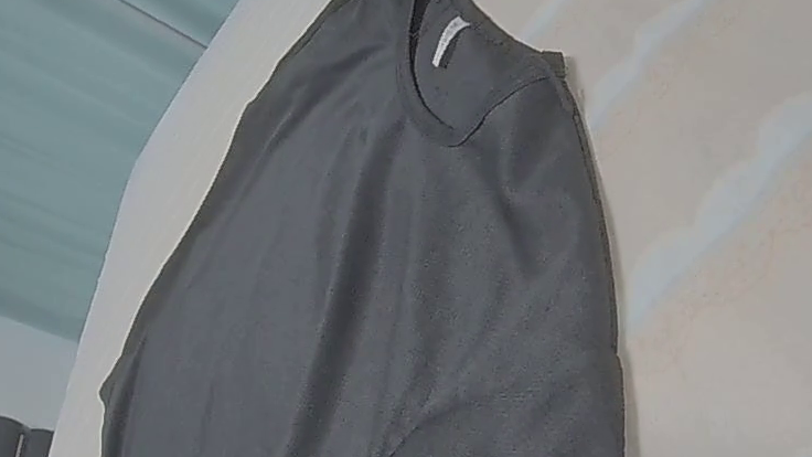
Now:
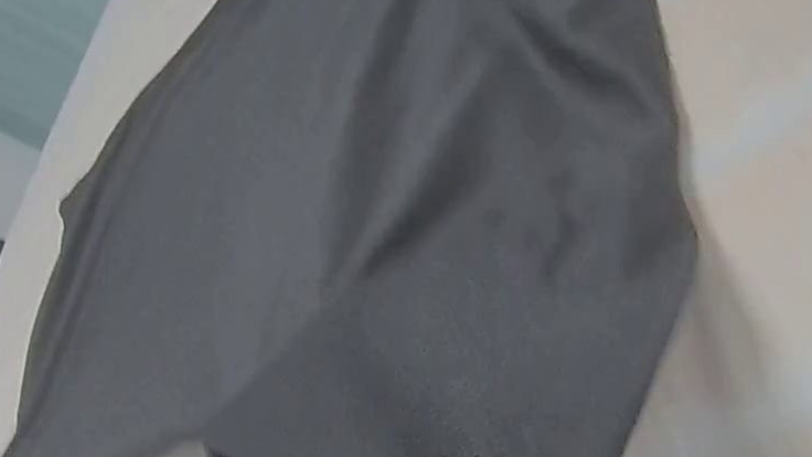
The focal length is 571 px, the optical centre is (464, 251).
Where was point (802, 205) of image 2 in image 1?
[781, 286]
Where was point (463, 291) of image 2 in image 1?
[464, 442]
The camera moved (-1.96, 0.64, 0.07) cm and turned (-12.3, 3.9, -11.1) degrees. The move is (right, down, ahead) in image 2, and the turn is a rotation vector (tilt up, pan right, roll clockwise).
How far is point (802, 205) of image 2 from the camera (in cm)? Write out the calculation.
Same point in image 1: (781, 286)
Lens distortion: too large to triangulate
Estimated depth ≈ 14.0 cm
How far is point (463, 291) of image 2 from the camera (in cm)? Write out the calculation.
Same point in image 1: (464, 442)
Lens distortion: small
Without the rotation = (464, 442) rotated by (12.3, -3.9, 11.1) degrees = (402, 307)
Parallax in x = 402 - 463 = -61 px
Pixels from centre = 402 - 464 = -62 px
Depth = (focal length · move right - pixels from centre · move ahead) / parallax = (571 · (-1.96) - (-62) · 0.07) / (-61) = (-1119.16 - (-4.34)) / (-61) = -1114.82 / (-61) = 18.3 cm
